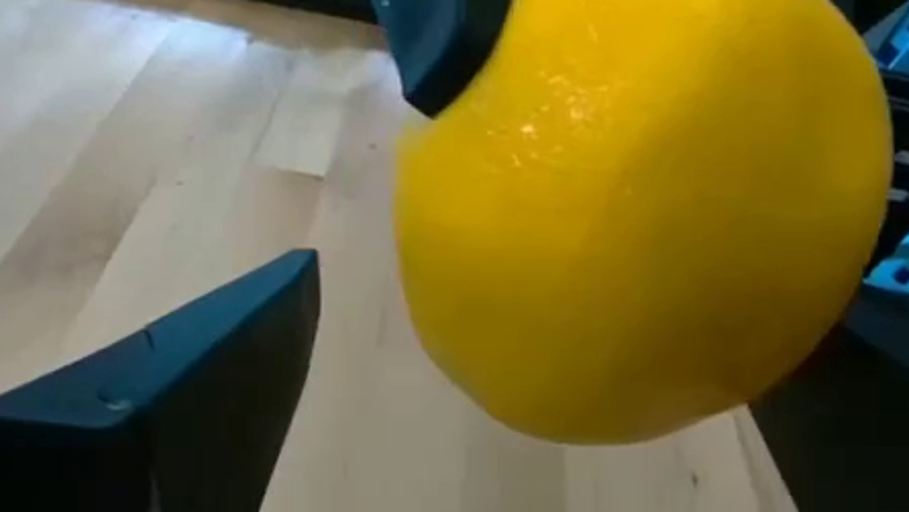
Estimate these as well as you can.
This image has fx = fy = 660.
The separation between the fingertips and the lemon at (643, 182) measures 2 inches.
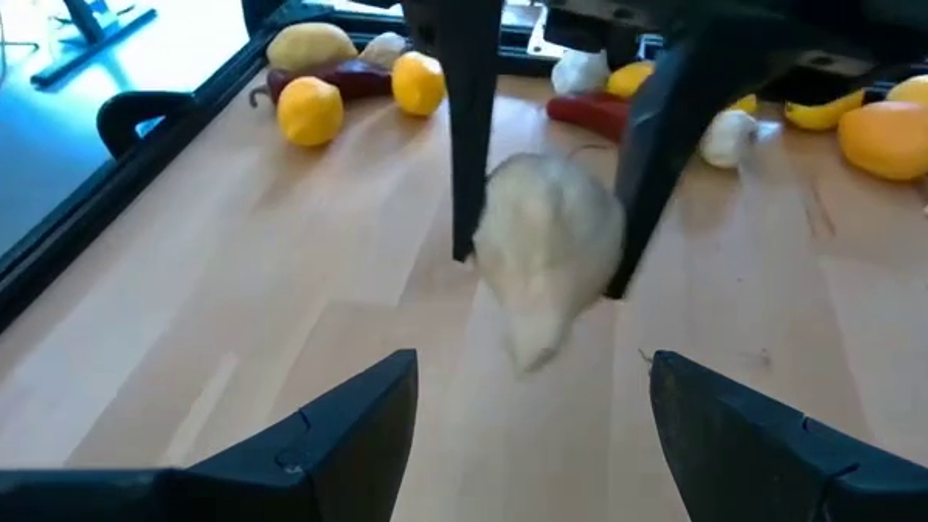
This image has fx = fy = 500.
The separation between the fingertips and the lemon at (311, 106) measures 15 inches.
